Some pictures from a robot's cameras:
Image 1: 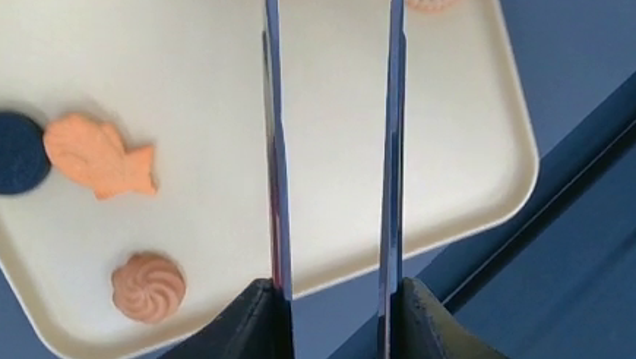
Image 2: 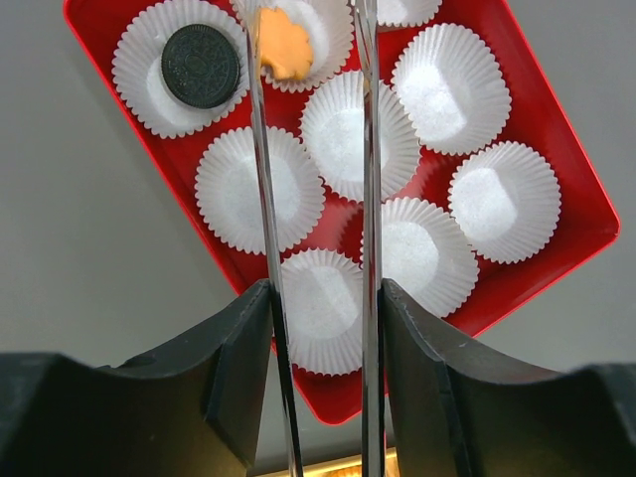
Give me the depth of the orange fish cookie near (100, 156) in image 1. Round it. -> approximately 31 centimetres
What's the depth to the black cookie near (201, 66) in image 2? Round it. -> approximately 23 centimetres
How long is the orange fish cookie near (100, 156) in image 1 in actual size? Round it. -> approximately 6 centimetres
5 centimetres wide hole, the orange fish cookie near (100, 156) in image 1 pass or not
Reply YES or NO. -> YES
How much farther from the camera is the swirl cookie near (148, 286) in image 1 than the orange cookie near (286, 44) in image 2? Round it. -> 10 centimetres
